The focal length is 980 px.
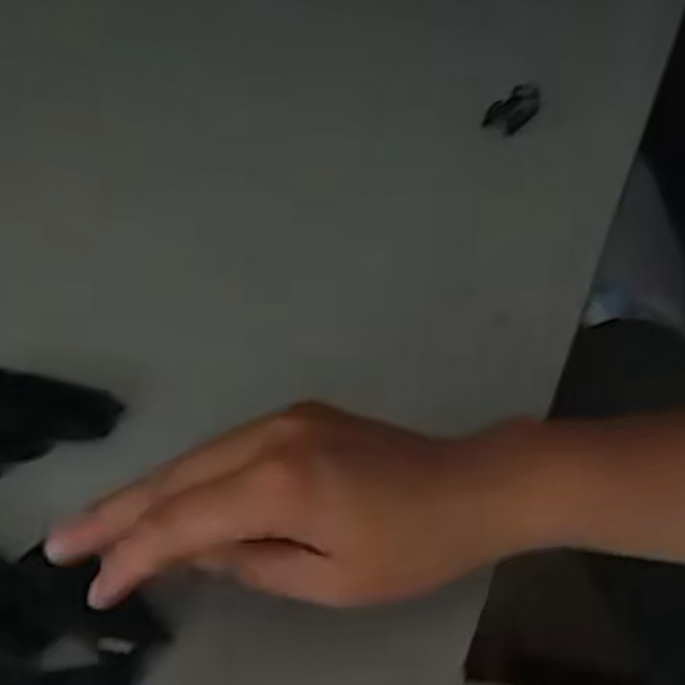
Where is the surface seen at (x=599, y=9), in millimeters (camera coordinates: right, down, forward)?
(199, -257, 753)

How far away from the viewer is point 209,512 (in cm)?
30.5

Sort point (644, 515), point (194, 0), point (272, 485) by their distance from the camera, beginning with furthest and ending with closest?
point (194, 0) → point (644, 515) → point (272, 485)

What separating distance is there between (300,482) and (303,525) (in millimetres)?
14

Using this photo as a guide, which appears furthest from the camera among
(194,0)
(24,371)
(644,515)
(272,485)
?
(194,0)

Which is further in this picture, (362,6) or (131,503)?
(362,6)

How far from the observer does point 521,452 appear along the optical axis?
0.333m

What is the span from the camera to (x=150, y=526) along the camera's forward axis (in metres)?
0.312

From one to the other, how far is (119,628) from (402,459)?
0.120 metres

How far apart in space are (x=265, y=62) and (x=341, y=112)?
7.8 centimetres

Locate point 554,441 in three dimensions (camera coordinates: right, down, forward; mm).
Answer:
(76, 36, 342)

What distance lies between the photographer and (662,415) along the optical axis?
14.00 inches

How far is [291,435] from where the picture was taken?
1.034ft

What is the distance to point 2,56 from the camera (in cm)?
74.8

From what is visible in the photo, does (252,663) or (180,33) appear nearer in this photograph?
(252,663)

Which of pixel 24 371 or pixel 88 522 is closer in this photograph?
pixel 88 522

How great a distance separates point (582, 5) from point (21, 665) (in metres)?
0.620

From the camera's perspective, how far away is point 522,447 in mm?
335

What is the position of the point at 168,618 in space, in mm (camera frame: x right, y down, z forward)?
(-62, 99, 352)

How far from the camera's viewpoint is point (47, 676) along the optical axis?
339 mm

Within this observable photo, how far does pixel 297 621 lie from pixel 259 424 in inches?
2.97

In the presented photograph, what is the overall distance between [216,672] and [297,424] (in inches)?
3.70

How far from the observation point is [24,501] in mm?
397
